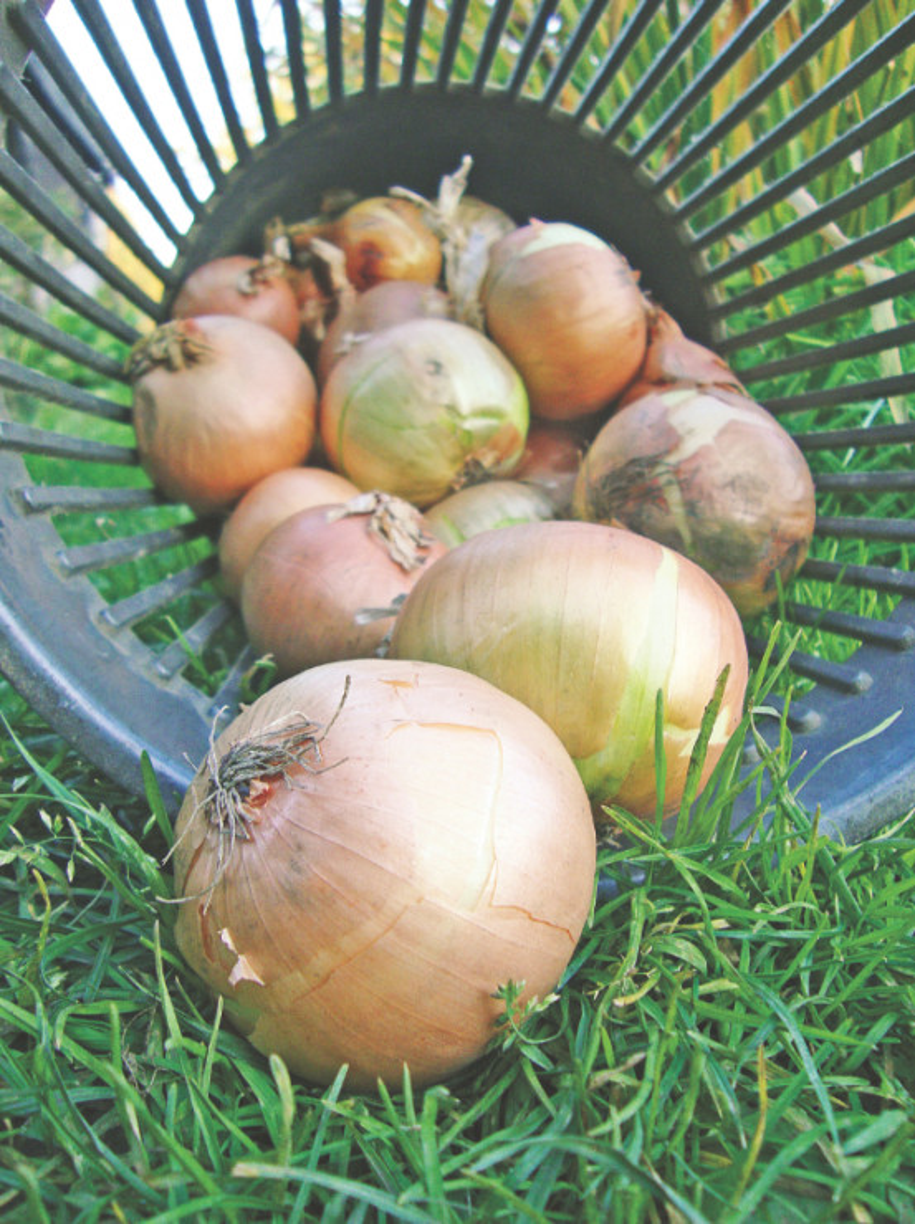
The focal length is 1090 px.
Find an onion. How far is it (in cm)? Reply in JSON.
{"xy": [381, 869], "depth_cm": 22.1}
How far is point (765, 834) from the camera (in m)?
0.282
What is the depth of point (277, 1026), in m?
0.230
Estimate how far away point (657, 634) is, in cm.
26.4
